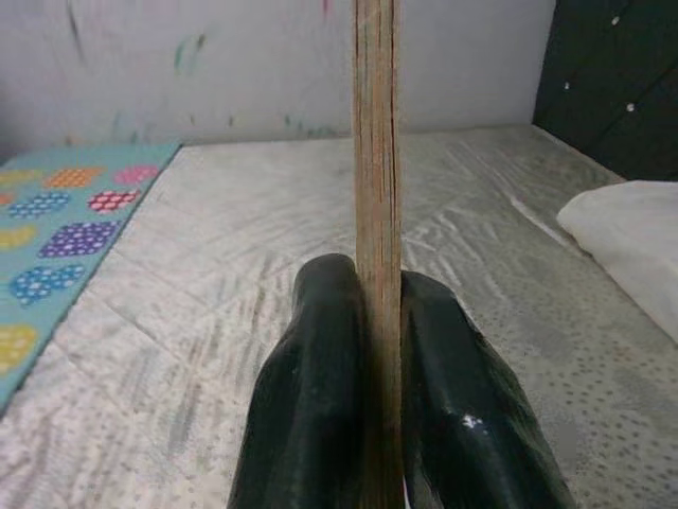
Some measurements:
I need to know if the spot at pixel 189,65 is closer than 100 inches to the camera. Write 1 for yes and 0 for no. 1
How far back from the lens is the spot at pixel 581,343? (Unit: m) 0.617 meters
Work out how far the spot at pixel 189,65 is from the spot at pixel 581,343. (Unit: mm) 1226 millimeters
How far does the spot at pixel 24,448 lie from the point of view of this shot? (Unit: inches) 19.8 inches
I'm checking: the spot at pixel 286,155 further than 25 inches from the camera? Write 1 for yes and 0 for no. 1
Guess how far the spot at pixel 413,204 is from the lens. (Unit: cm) 98.6 centimeters
